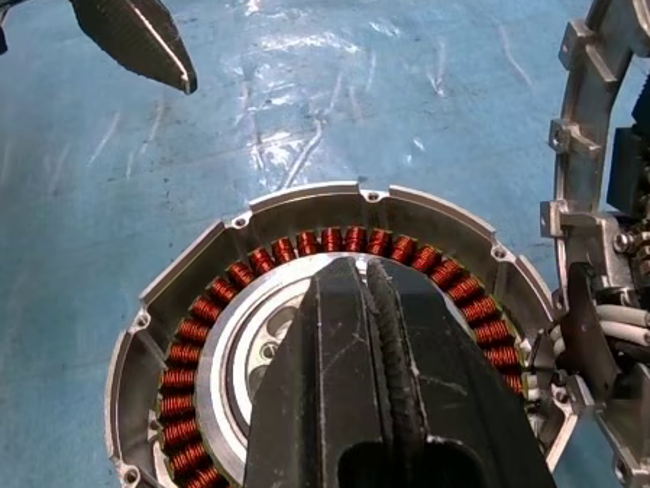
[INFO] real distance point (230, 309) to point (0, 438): 7 cm.
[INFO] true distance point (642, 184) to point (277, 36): 20 cm.
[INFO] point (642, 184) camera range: 10 cm.
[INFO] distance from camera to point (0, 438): 14 cm.
